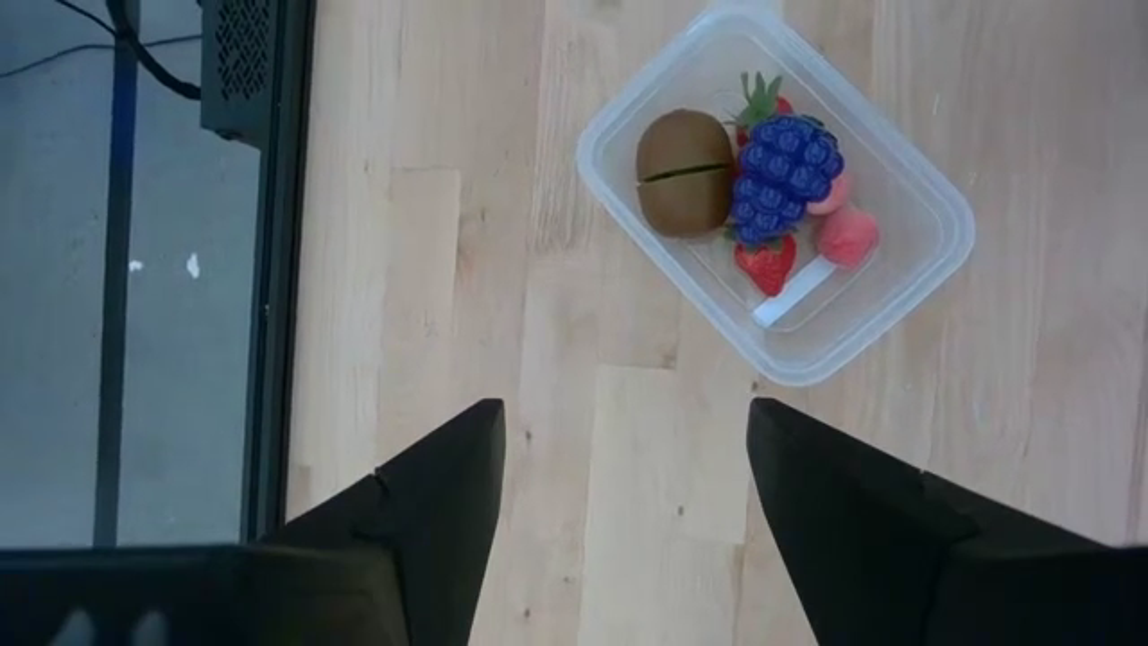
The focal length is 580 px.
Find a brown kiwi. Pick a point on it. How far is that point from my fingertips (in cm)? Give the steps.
Where the fingertips would meet: pixel (632, 430), depth ≈ 11.0 cm
Brown kiwi: pixel (684, 146), depth ≈ 29.2 cm
Forward = object depth - fingertip depth = 29.2 - 11.0 = 18.2 cm
Right of the fingertips ≈ 4.3 cm
Down from the fingertips ≈ -11.1 cm
Total distance = √(forward² + right² + down²) = √(18.2² + 4.3² + (-11.1)²) = 21.7 cm
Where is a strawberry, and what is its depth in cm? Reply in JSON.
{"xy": [766, 261], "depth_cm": 30.0}
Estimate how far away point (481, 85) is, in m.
0.361
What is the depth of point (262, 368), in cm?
37.7
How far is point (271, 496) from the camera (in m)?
0.382
